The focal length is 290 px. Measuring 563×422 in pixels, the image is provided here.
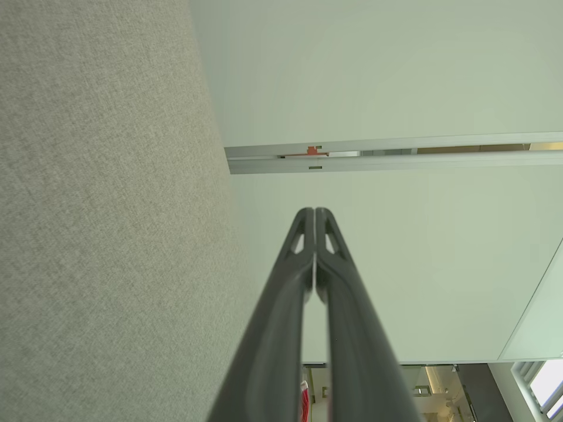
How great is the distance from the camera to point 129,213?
21.5 cm

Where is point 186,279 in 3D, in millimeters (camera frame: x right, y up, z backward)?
(-93, -67, -292)

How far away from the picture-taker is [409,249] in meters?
0.853

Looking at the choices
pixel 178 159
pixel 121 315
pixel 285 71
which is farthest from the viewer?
pixel 285 71

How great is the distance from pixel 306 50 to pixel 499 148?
535mm

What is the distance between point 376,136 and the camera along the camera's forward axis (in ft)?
2.253

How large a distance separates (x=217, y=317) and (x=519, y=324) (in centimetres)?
120.1

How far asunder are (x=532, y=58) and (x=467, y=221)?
1.411 ft

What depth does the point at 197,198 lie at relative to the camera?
32.1cm

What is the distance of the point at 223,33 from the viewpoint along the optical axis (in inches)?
23.76

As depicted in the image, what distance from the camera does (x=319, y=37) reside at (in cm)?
58.5

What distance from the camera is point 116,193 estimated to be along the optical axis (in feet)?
0.667

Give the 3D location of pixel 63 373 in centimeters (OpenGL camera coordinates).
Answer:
(-12.1, -9.0, -16.5)

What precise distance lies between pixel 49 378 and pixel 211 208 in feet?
0.746

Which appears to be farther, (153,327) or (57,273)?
(153,327)

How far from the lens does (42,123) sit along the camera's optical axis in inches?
5.99

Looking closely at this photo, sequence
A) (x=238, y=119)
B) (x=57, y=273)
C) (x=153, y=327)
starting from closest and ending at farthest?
(x=57, y=273) → (x=153, y=327) → (x=238, y=119)

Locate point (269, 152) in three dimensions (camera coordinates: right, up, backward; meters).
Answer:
(-0.030, 0.154, -0.743)

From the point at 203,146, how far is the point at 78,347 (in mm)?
231

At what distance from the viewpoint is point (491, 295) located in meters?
0.923

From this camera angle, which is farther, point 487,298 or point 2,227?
point 487,298

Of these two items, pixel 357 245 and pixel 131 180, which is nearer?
pixel 131 180

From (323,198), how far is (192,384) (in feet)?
1.872
